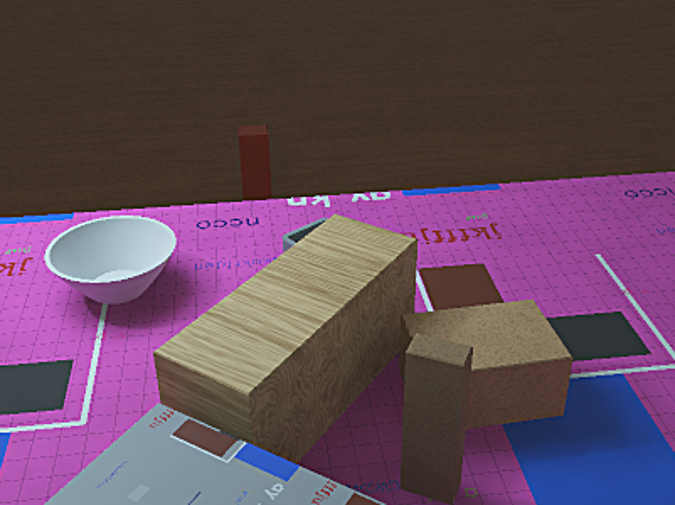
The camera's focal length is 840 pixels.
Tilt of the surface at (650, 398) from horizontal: 0 degrees
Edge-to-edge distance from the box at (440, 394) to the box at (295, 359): 2.2 inches
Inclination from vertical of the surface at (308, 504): 90 degrees
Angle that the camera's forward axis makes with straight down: 58 degrees
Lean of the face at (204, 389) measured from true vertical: 0 degrees
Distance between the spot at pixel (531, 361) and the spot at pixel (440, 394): 3.5 inches
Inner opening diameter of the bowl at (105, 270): 3.4 inches
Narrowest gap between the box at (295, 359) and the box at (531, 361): 0.4 inches
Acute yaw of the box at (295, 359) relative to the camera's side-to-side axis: 57 degrees
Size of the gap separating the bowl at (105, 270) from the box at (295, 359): 4.1 inches
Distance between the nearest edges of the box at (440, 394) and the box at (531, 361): 1.1 inches
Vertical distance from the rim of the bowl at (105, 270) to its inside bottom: 1.3 inches
